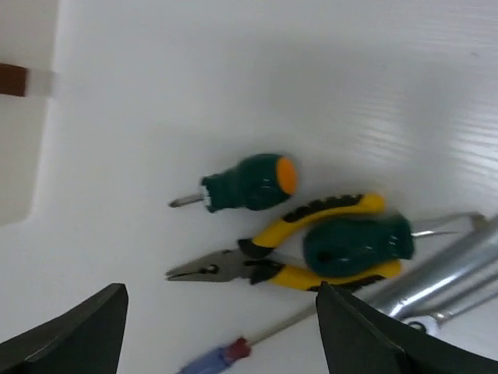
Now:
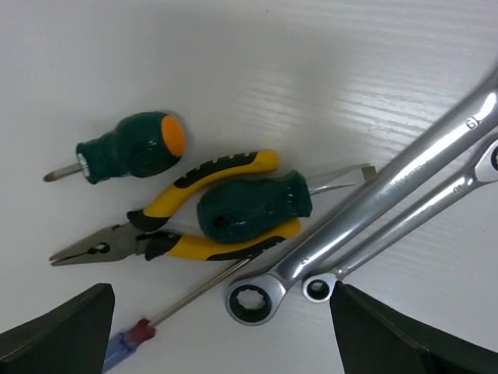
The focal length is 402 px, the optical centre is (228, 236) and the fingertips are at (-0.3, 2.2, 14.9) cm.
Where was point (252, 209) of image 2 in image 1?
[354, 248]
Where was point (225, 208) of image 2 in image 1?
[329, 244]
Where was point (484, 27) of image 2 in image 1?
out of view
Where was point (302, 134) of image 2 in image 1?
[413, 179]
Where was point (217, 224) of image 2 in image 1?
[320, 258]
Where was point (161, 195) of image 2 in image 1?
[270, 227]
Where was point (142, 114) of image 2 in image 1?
[260, 155]
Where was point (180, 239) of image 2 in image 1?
[284, 269]
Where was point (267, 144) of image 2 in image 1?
[376, 187]
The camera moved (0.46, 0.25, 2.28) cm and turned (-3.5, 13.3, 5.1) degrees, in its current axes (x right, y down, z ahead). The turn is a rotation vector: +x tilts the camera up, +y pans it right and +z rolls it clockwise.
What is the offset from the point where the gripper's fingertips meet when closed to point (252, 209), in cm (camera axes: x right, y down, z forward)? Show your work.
In image 1: (354, 248)
Lens distortion: small
With the camera's turn undone = (354, 248) rotated by (3.5, -13.3, -5.1) degrees = (256, 217)
Shift in y = 217 − 209 = 8 px, too small to triangulate
Depth by eye ≈ 20.5 cm
Right of the camera = (x − centre x) × depth ÷ focal length = (252 − 228) × 20.5 ÷ 402 = 1.2 cm
Down from the camera = (y − centre y) × depth ÷ focal length = (209 − 236) × 20.5 ÷ 402 = -1.4 cm
From the fingertips = (right, down, depth) − fingertips = (1.2, -1.4, 20.5) − (-0.3, 2.2, 14.9) = (1.5, -3.6, 5.6) cm
Between the fingers? no
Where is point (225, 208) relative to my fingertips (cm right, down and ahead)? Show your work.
In image 1: (329, 244)
Lens distortion: small
With the camera's turn undone = (329, 244) rotated by (3.5, -13.3, -5.1) degrees = (233, 215)
Shift in x = 233 − 225 = 8 px, too small to triangulate
Depth by eye ≈ 20.6 cm
Right of the camera = (x − centre x) × depth ÷ focal length = (225 − 228) × 20.6 ÷ 402 = -0.2 cm
Down from the camera = (y − centre y) × depth ÷ focal length = (208 − 236) × 20.6 ÷ 402 = -1.4 cm
From the fingertips = (right, down, depth) − fingertips = (-0.2, -1.4, 20.6) − (-0.3, 2.2, 14.9) = (0.1, -3.6, 5.7) cm
Between the fingers? no
